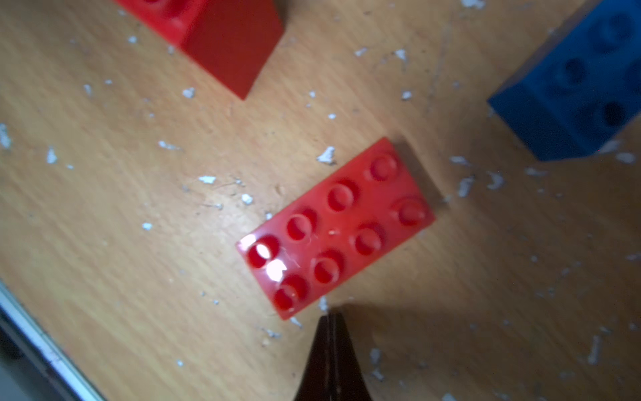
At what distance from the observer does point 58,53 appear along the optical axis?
0.101m

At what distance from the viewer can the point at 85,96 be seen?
3.98 inches

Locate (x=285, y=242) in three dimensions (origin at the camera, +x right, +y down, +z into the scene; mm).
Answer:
(-13, 14, 78)

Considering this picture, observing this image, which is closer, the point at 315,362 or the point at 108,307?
the point at 315,362

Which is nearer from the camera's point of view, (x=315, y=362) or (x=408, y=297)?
(x=315, y=362)

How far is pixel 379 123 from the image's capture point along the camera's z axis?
9.2cm

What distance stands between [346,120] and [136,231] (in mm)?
106

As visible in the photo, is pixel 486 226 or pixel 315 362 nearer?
pixel 315 362

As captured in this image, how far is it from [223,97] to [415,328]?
0.124 m

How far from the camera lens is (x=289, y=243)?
0.255ft

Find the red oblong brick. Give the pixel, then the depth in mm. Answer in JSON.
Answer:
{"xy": [335, 227], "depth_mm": 76}

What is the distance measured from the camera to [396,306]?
0.096m

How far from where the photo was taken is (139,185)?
10.2cm

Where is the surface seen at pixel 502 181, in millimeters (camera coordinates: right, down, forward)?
(71, -7, 90)

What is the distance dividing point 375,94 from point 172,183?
9.5cm

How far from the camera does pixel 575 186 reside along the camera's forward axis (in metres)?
0.088

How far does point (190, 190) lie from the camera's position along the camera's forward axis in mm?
100

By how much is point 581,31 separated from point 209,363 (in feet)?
0.595
